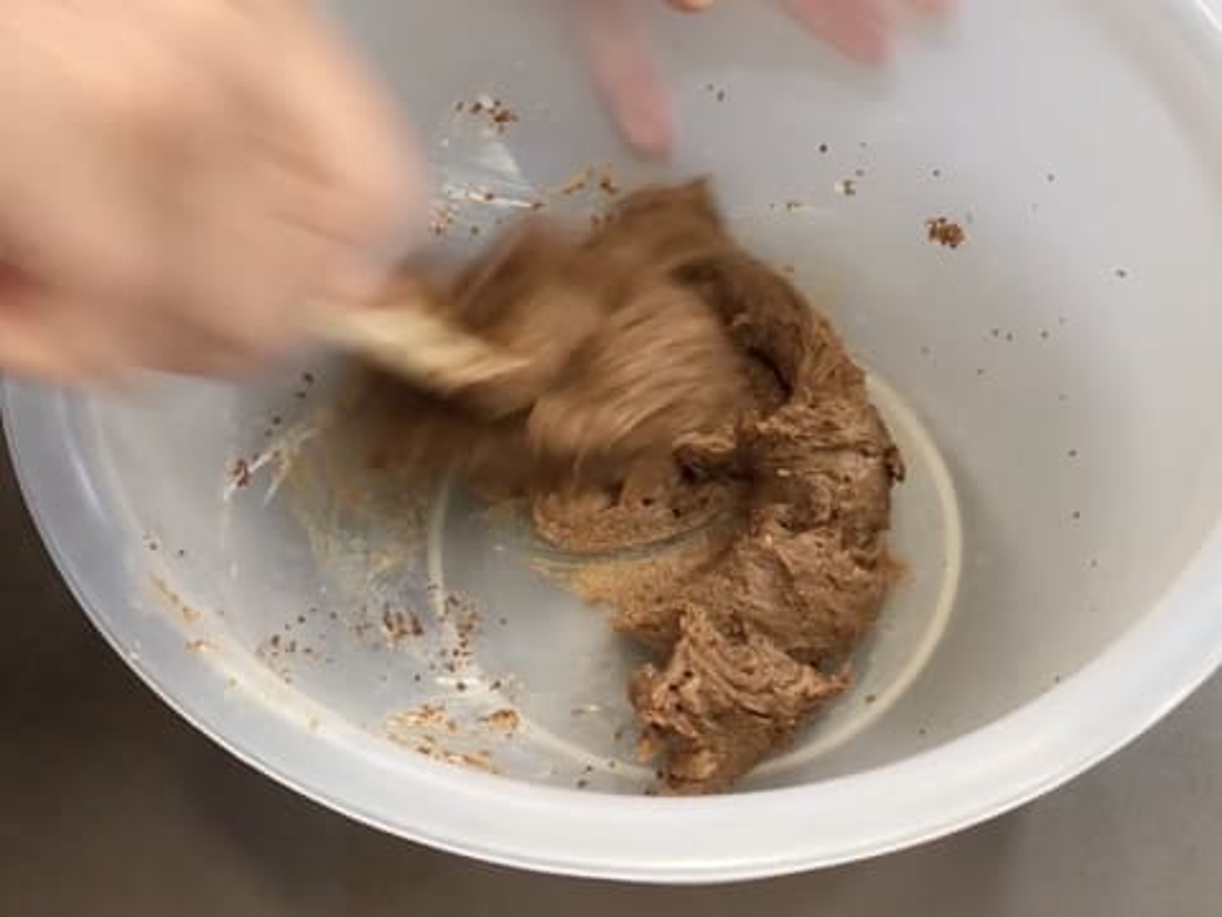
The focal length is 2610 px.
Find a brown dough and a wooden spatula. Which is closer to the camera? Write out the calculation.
Brown dough: at (683, 454), depth ≈ 70.8 cm
Wooden spatula: at (416, 342), depth ≈ 63.5 cm
Comparison: 63.5 < 70.8
Closer to the camera: wooden spatula
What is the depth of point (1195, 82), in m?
0.633
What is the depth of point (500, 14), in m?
0.705
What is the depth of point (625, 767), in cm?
67.8
